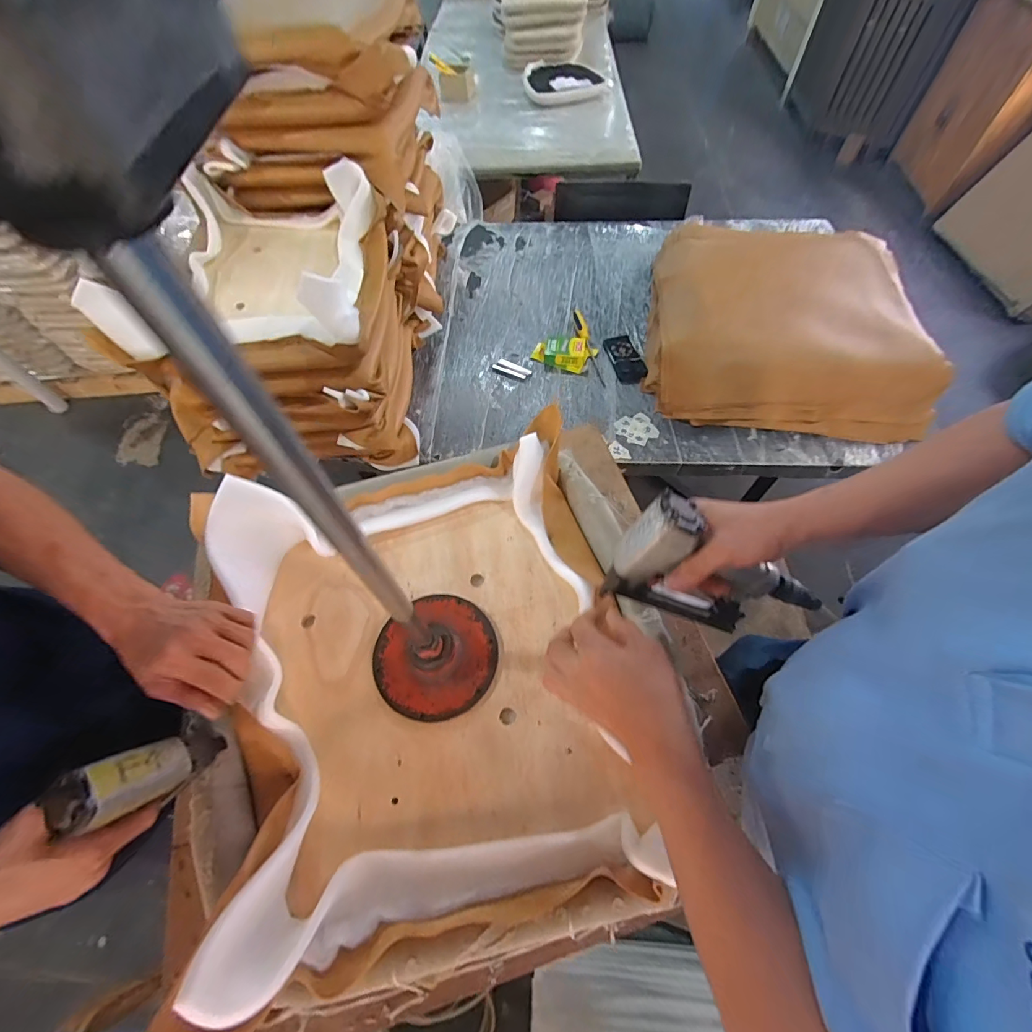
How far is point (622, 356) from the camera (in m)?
1.252
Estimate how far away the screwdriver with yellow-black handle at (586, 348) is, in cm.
128.5
